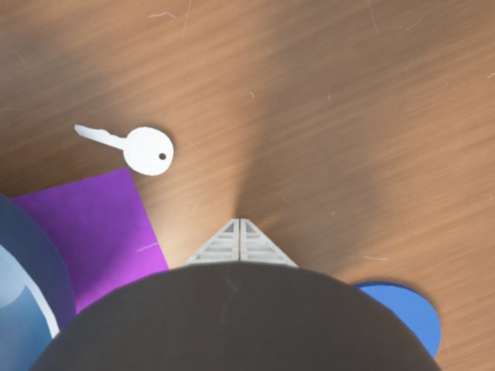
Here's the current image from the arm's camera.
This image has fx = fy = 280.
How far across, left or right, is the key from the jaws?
left: 4.9 centimeters

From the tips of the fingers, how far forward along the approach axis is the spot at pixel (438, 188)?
0.7 centimeters

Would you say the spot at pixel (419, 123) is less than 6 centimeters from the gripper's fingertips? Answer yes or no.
no

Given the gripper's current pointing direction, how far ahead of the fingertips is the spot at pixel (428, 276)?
0.9 centimeters

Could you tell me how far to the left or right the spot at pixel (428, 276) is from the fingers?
right: 11.9 centimeters

